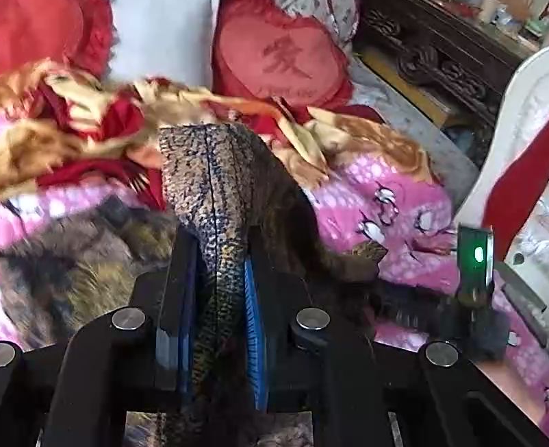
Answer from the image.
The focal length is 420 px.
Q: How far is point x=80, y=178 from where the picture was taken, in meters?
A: 0.460 m.
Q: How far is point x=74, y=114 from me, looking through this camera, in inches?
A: 19.0 in.
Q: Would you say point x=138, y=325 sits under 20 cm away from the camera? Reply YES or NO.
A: YES.
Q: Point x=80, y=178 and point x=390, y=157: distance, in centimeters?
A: 58.0 cm.
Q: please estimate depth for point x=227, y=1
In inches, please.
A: 37.2 in.
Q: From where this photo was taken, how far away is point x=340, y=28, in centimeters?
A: 121.0 cm.
